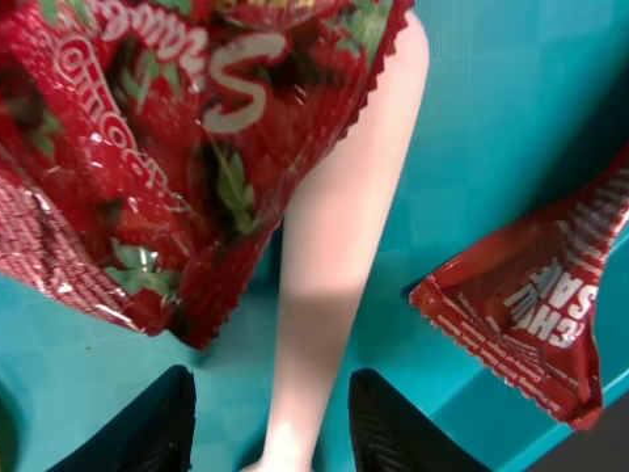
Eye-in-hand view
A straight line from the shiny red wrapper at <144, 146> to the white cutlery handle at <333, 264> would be 4 centimeters long.
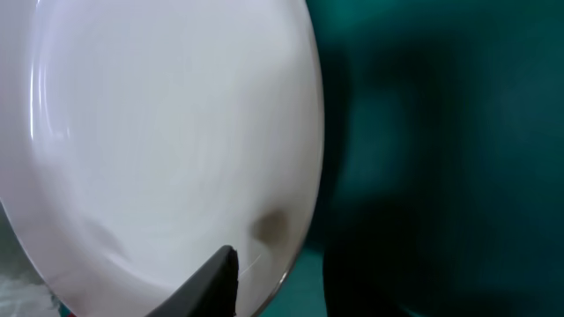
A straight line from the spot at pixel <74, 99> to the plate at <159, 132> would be 6 centimeters long.
